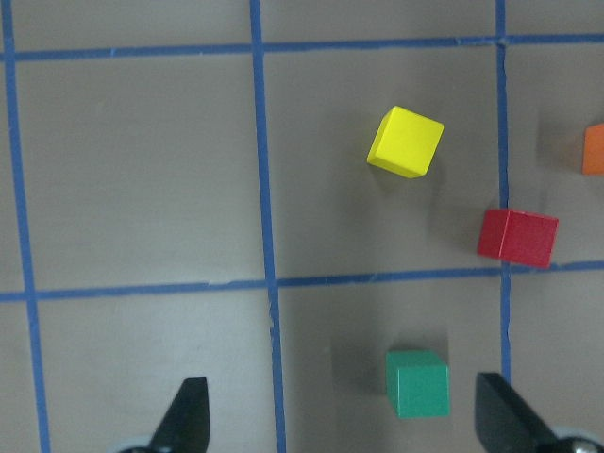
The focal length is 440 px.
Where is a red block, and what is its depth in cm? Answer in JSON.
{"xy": [516, 236], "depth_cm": 41.4}
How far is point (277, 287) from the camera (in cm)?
45.4
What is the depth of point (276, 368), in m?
0.461
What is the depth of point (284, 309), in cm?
45.6
